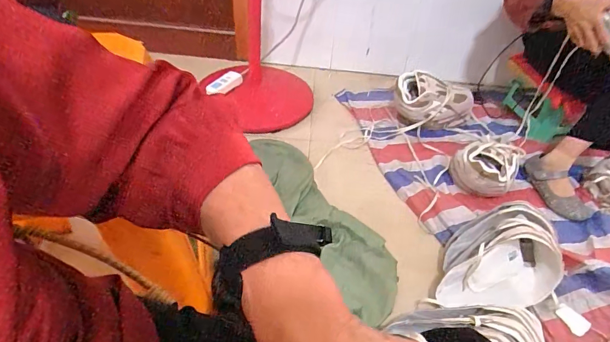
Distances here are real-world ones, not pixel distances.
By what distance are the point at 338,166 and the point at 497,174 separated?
1.576 feet

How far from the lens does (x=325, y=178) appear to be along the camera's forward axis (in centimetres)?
119.7

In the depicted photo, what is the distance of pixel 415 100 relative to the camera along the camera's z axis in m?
1.253

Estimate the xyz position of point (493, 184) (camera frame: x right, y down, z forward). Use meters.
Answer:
(0.512, 0.036, 0.983)

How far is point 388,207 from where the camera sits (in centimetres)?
106.5

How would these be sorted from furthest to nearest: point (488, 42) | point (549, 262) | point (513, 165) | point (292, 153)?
point (488, 42) → point (292, 153) → point (513, 165) → point (549, 262)

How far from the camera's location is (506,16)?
114.3 centimetres

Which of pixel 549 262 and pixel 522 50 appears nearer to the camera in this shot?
pixel 549 262

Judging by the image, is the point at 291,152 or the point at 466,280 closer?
the point at 466,280

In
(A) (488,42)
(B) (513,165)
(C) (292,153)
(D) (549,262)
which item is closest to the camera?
(D) (549,262)

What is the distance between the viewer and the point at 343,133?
1302 mm

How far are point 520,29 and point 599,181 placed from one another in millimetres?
516

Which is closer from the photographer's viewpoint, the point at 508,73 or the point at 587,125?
the point at 587,125

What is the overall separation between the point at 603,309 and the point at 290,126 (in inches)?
40.34

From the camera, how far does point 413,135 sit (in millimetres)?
1312

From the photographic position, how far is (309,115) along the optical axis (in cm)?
137.9

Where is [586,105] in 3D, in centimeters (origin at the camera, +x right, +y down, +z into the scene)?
(85.3, -19.7, 108.6)

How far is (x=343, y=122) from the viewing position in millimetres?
1348

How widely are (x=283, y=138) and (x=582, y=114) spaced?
95.1 cm

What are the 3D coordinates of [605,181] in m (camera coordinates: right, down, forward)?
(0.864, 0.030, 1.020)

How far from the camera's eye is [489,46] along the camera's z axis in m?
1.312

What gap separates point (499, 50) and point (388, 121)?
449mm

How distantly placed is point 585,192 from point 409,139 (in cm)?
55.1
